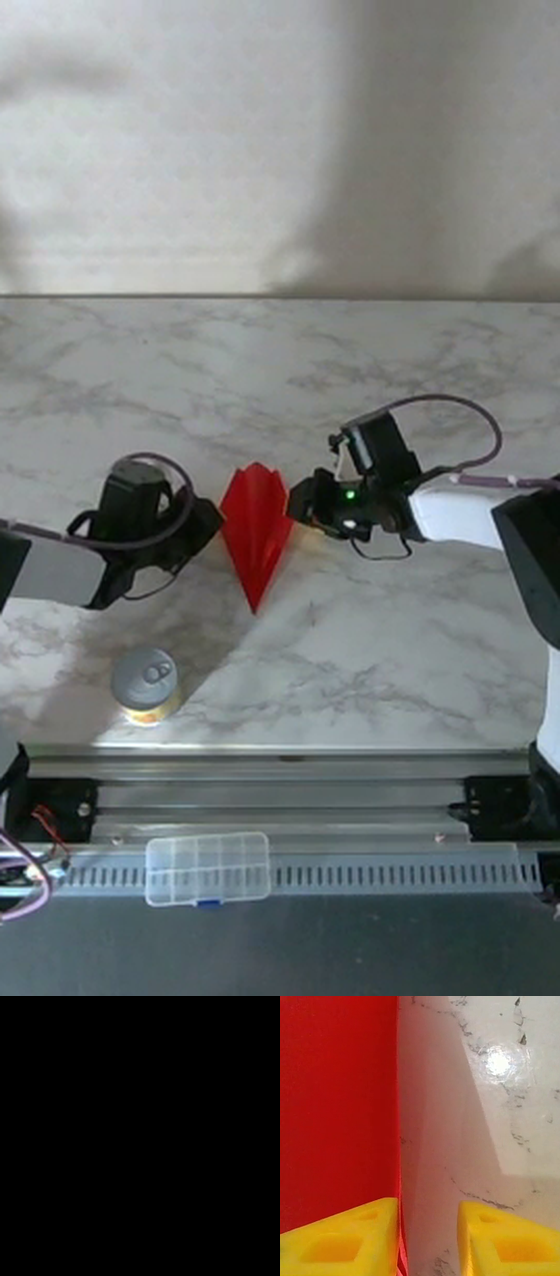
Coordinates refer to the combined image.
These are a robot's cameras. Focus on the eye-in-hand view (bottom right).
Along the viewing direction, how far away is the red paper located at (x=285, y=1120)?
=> 12.6 centimetres
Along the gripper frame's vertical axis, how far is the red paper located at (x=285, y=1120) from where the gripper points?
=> 0.8 centimetres up
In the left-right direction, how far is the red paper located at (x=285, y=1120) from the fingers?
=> 5.5 centimetres to the left
